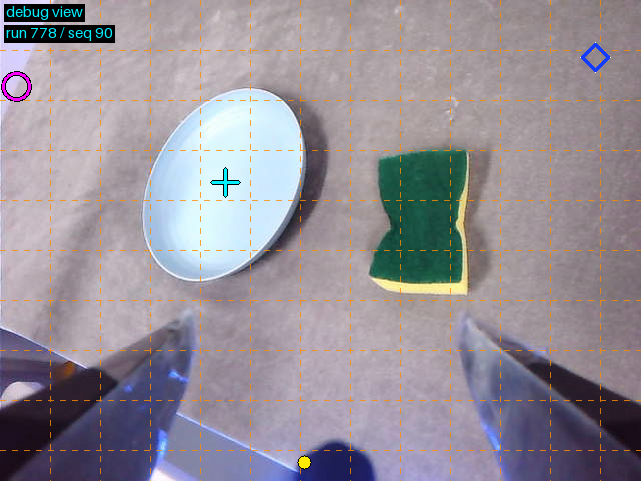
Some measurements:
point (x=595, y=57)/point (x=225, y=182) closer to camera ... point (x=595, y=57)
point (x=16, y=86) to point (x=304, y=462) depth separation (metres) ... 0.450
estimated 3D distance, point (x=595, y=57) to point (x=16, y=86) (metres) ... 0.888
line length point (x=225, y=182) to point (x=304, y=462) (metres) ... 0.274
